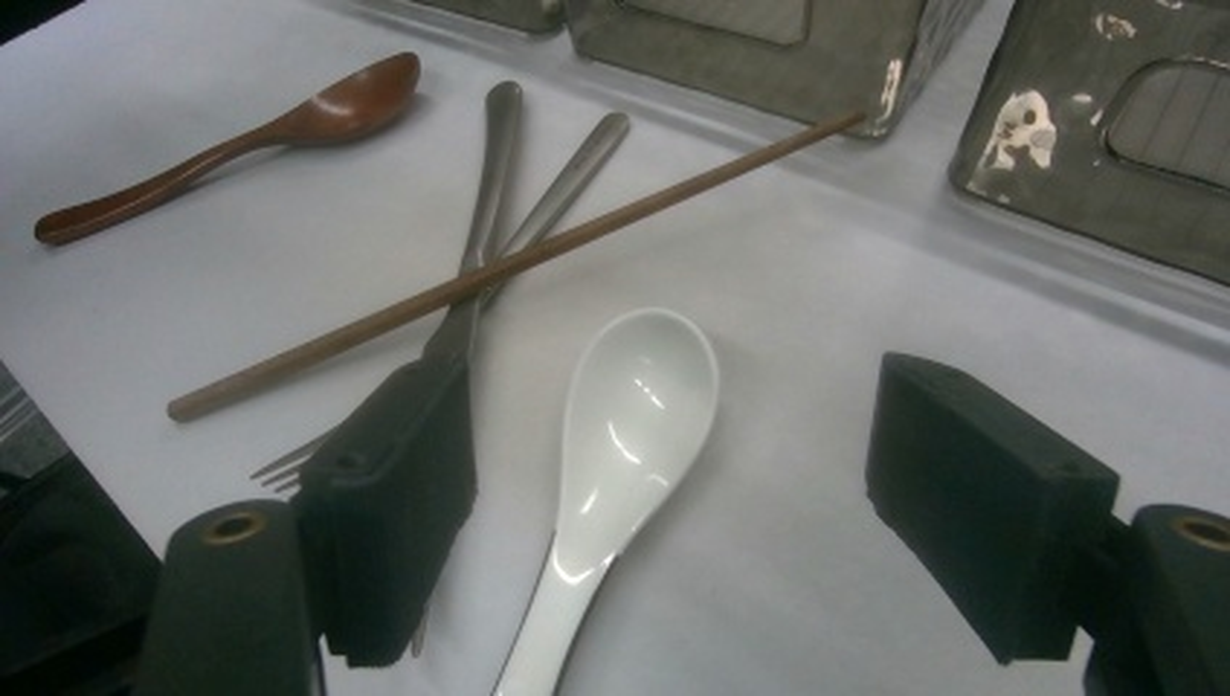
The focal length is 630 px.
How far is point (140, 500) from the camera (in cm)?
20.1
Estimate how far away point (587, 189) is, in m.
0.24
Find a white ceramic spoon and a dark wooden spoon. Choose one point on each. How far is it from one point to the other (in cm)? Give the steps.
White ceramic spoon: at (625, 436), depth ~ 17.4 cm
Dark wooden spoon: at (230, 143), depth ~ 27.9 cm
Difference in the image plane ~ 20.9 cm
Depth difference = 27.9 - 17.4 = 10.5 cm
Distance = sqrt(difference in the image plane**2 + depth difference**2) = sqrt(20.9**2 + 10.5**2) = 23.4 cm
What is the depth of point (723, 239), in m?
0.22
